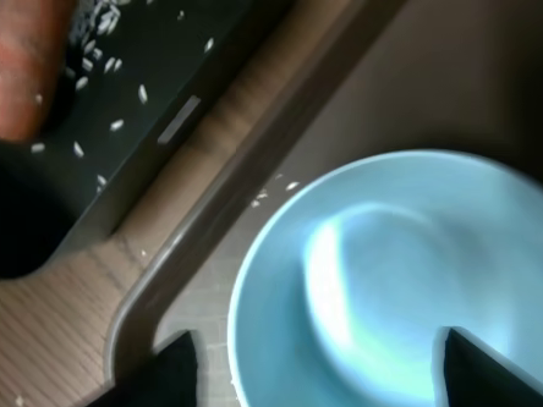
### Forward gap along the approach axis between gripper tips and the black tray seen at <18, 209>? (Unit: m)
0.100 m.

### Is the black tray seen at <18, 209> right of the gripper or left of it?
Left.

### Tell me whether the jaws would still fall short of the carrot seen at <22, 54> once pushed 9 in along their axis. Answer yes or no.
No.

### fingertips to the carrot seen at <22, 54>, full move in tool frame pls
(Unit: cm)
11.7 cm to the left, 6.6 cm up, 10.0 cm forward.

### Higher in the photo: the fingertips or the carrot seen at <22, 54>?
The carrot seen at <22, 54>.

